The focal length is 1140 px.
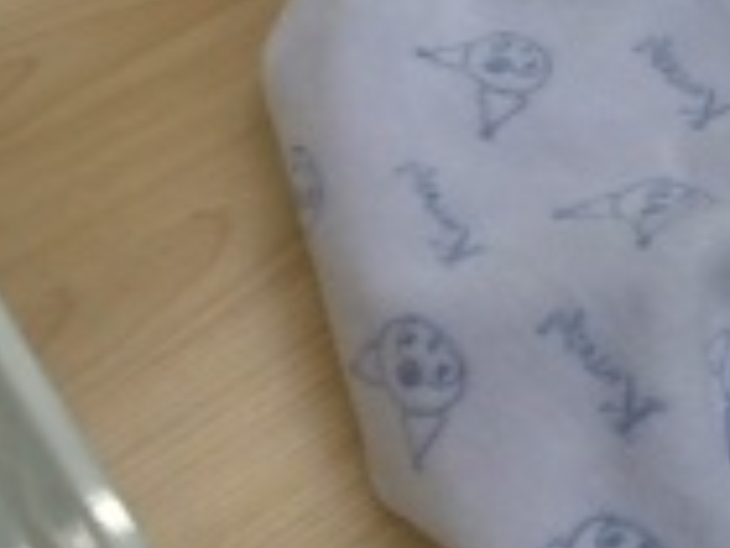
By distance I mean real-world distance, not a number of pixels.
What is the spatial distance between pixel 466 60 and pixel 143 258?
87mm

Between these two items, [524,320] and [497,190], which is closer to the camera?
[524,320]

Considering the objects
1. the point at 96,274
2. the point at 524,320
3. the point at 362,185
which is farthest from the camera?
the point at 96,274

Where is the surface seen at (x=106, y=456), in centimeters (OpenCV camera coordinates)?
(-5.7, 4.0, 24.4)

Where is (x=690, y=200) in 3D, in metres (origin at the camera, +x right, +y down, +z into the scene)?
(0.062, -0.014, 0.228)

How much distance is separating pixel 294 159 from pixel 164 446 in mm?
70

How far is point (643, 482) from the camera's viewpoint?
208 millimetres

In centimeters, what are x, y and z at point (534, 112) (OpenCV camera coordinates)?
(3.5, -3.4, 24.9)

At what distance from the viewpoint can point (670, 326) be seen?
20.9cm

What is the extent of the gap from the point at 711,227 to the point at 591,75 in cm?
5.0

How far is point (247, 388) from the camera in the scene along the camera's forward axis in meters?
0.257

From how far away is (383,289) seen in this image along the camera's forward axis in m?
0.227

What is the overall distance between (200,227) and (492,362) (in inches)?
3.52

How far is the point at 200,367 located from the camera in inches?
10.10

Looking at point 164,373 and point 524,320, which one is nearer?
point 524,320

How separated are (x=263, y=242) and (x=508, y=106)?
0.066 meters

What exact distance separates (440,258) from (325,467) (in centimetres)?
5.6

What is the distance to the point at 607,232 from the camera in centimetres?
22.3

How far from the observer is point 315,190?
0.245m

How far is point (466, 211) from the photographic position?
0.238 m

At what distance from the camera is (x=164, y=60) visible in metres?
0.292

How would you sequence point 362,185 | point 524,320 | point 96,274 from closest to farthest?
point 524,320
point 362,185
point 96,274
